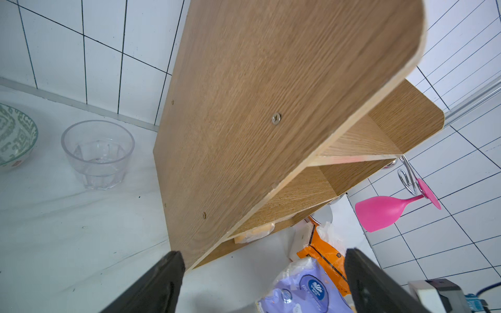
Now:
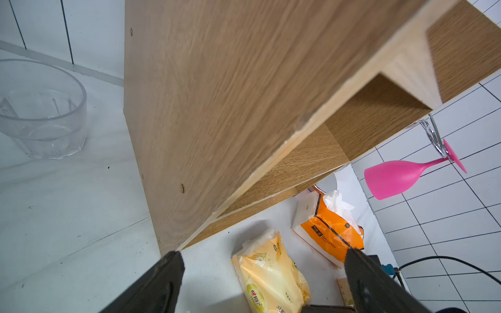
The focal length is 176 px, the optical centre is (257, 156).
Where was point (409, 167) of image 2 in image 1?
[393, 203]
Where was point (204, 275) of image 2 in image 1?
[210, 294]
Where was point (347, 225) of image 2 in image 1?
[338, 255]
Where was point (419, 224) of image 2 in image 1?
[416, 259]
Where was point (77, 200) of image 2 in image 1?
[115, 223]
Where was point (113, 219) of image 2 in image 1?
[140, 240]
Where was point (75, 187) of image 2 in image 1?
[114, 212]
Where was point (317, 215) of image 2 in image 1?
[311, 244]
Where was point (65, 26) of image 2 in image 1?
[118, 89]
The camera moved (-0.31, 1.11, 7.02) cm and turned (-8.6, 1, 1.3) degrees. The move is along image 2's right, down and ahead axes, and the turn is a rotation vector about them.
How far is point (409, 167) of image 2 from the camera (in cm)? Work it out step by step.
Match in image 1: (393, 203)
Lens distortion: small
With the camera's turn undone = (393, 203) rotated by (8.6, -1, -1.3) degrees = (385, 172)
Parallax in x = 385 - 409 = -24 px
Pixels from centre = 385 - 257 = 128 px
Depth = (focal length * move right - pixels from centre * move ahead) / parallax = (176 * (-0.31) - 128 * 7.02) / (-24) = (-54.56 - 898.56) / (-24) = -953.12 / (-24) = 39.7 cm
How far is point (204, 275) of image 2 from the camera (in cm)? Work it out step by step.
Match in image 1: (210, 294)
Lens distortion: small, but non-square pixels can throw off triangulation
Depth by eye ≈ 27.0 cm
